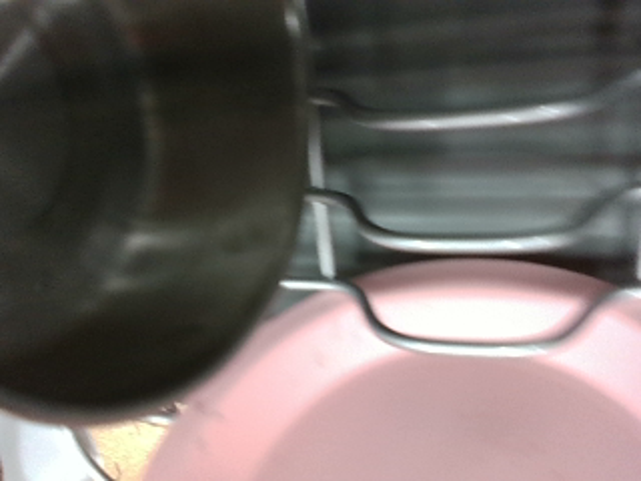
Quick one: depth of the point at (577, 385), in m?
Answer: The camera is separated from the point at (577, 385) by 0.168 m.
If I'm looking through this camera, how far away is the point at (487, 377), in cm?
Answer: The z-distance from the camera to the point at (487, 377) is 17.7 cm.
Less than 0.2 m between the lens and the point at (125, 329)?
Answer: yep
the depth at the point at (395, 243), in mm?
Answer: The camera is separated from the point at (395, 243) by 147 mm.
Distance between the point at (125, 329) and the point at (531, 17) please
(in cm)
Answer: A straight line from the point at (125, 329) to the point at (531, 17) would be 13.1 cm long.
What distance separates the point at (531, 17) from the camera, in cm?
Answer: The distance between the lens and the point at (531, 17) is 16.2 cm.
